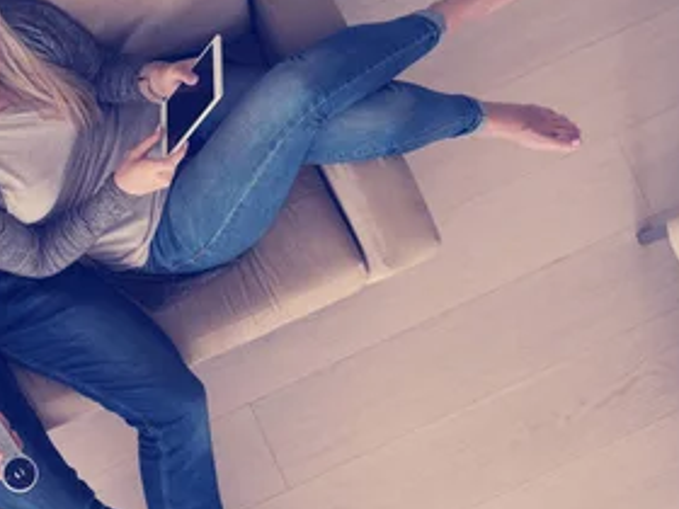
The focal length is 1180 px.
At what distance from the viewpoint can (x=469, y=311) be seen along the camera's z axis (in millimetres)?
2579

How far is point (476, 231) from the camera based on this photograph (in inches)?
102

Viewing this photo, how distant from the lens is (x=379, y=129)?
2037 mm

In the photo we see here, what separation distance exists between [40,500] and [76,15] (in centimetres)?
84

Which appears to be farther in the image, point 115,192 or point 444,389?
point 444,389

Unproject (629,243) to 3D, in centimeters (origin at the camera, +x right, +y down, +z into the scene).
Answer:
(62, -2, 263)

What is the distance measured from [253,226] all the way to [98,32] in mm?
431

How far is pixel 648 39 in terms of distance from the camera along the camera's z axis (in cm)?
266

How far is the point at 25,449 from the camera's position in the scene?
200 centimetres

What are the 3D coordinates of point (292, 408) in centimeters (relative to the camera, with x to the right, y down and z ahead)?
(-10, 33, 252)

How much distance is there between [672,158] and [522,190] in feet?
1.11

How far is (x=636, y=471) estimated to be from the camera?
2.62 meters

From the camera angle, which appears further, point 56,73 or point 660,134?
point 660,134

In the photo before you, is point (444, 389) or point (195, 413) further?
point (444, 389)

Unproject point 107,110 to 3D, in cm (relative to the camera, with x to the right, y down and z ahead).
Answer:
(-39, -25, 197)

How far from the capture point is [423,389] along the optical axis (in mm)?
2556

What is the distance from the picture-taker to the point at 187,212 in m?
1.99

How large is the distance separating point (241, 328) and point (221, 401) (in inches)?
16.0

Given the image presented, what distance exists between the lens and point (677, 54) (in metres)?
2.67

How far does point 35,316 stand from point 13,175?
0.29m

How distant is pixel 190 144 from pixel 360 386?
2.41 feet
